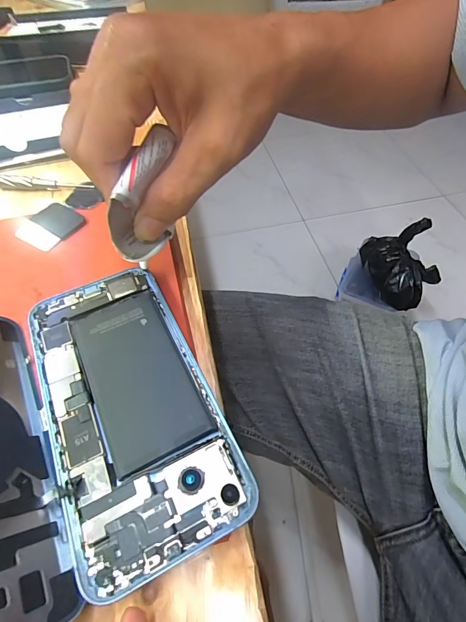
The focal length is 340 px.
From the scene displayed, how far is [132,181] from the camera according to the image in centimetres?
15.8

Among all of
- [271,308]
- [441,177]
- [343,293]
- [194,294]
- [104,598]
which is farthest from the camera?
[441,177]

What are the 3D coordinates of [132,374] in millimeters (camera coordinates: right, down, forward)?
(-55, 34, 185)

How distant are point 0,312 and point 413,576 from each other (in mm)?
374

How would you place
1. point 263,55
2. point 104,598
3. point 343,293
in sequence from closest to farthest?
point 104,598 < point 263,55 < point 343,293

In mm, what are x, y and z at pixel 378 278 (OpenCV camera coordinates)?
(367, -82, 864)

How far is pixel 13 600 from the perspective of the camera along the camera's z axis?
0.118 meters

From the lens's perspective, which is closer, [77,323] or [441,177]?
[77,323]

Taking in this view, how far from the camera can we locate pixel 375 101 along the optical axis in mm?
255

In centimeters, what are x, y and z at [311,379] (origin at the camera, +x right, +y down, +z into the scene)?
(8.3, 7.3, 36.1)

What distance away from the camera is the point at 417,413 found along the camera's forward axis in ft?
1.079

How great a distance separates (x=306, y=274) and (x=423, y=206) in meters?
0.562

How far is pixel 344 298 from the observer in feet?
3.012

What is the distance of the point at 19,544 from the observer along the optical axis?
0.430ft

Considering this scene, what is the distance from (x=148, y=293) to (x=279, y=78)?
0.446 ft

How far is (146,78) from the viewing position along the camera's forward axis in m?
0.136

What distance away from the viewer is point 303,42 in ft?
0.574

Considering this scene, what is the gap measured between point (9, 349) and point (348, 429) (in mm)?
295

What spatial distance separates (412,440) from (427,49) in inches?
12.67

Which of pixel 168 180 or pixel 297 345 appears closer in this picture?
pixel 168 180

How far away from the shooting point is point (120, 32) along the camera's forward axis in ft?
0.423

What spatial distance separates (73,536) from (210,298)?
294mm
